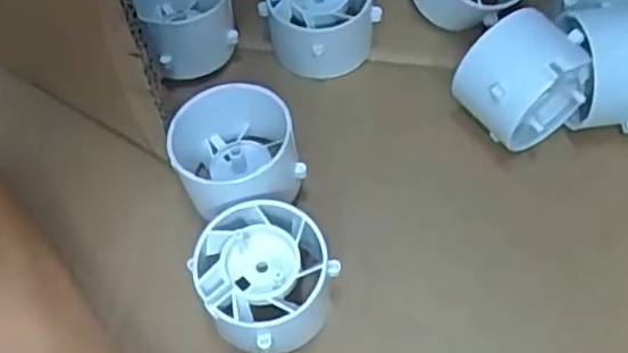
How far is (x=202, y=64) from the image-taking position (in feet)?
1.087

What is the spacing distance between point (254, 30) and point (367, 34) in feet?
0.186

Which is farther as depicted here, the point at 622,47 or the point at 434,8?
the point at 434,8

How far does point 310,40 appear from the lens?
1.031 feet

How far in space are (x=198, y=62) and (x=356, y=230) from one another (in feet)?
0.351

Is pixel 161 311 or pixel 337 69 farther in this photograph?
pixel 337 69

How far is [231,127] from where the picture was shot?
12.08 inches

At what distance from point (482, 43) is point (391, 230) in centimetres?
8.6

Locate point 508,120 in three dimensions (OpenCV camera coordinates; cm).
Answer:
(7.7, -2.2, 28.8)

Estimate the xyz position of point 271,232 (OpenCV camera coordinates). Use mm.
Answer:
(-16, 20, 265)

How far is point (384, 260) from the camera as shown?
302mm

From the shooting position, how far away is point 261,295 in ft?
0.833

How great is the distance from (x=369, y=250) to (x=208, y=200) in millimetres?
72

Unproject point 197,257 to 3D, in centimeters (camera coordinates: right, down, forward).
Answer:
(-4.4, 3.0, 26.7)

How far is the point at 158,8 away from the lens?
35.2 centimetres

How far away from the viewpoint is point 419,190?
31.3 cm

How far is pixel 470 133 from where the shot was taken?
1.051ft

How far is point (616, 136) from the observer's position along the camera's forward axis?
311mm

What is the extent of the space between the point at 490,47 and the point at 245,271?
0.132 metres

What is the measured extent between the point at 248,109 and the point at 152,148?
0.047m
